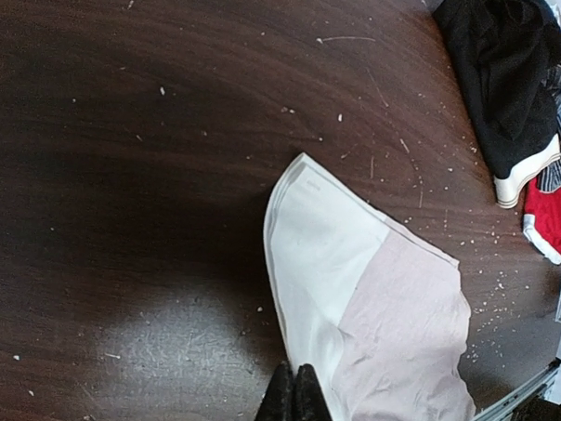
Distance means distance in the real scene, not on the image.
Going straight from the spot at pixel (129, 222) to the spot at pixel (100, 325) covers 0.055 m.
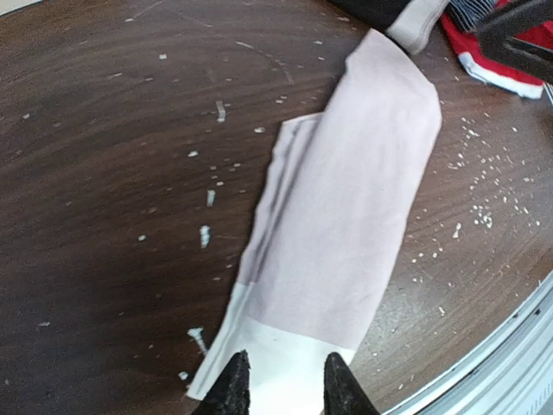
Going straight from the spot at pixel (513, 246) to the spot at pixel (93, 78) covers 0.393 m.
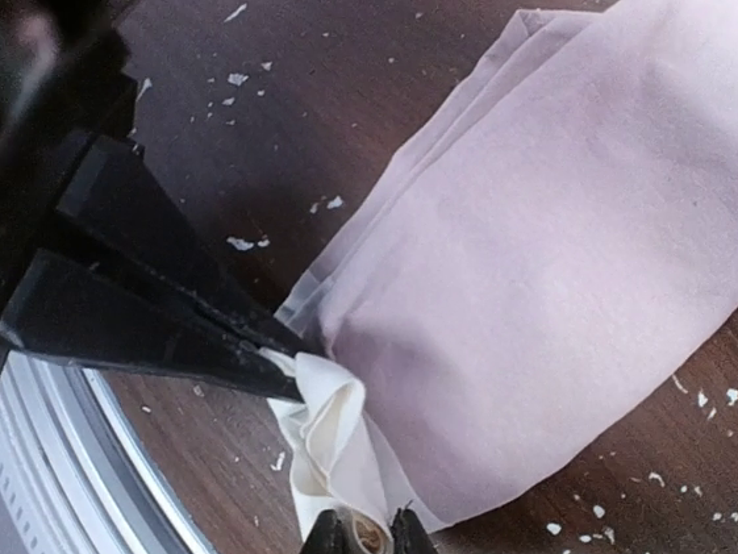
Going straight from the spot at pixel (639, 419) to the spot at pixel (119, 338) covers 0.124 m.
